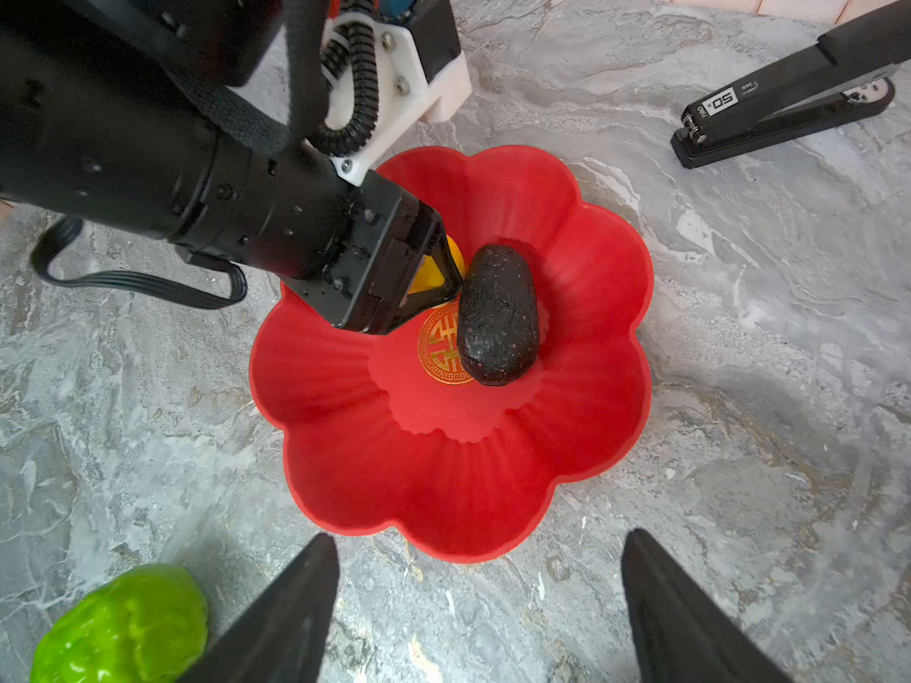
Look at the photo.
Which way, left or right, should the black stapler be dragged across the image to reach the dark avocado-like fruit located at (499, 316)?
a) left
b) right
Answer:
a) left
Pick the one closer to the gripper's fingertips: the gold emblem or the red scalloped fruit bowl located at (435, 453)?
a) the red scalloped fruit bowl
b) the gold emblem
Answer:
a) the red scalloped fruit bowl
Image-space vertical direction of the black stapler relative to the dark avocado-like fruit located at (499, 316): up or down?
a) up
b) down
Answer:
a) up
